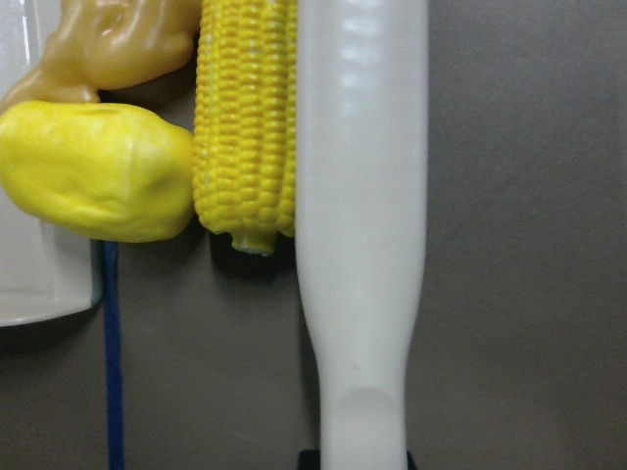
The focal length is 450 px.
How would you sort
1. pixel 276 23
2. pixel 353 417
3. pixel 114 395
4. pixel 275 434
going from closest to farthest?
pixel 353 417 → pixel 276 23 → pixel 275 434 → pixel 114 395

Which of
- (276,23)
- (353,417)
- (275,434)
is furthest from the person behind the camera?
(275,434)

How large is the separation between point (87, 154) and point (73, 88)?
0.149ft

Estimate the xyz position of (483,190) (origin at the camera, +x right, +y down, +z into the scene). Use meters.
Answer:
(0.070, -0.018, 0.188)

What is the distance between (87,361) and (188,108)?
0.465 ft

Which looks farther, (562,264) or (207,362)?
(207,362)

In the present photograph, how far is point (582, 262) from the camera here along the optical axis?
17.9 cm

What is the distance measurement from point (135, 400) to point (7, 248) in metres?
0.11

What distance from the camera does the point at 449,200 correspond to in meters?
0.19

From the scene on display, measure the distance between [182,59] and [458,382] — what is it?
0.619 ft

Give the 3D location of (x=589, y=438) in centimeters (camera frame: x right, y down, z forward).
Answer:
(10.9, 8.2, 18.0)

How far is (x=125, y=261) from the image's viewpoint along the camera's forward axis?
231mm

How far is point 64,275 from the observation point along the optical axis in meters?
0.24

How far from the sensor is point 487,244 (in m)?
0.19

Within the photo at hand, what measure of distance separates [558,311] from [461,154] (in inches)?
2.94

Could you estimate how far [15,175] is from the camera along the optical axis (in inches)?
7.52

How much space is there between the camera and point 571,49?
7.04 inches

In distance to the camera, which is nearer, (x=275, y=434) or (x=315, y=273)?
(x=315, y=273)

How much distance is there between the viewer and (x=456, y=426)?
19.2 cm

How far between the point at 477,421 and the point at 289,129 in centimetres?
14.3

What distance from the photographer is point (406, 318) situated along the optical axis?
118mm

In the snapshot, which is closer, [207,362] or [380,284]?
[380,284]

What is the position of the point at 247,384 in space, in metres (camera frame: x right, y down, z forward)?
(-0.032, 0.072, 0.216)
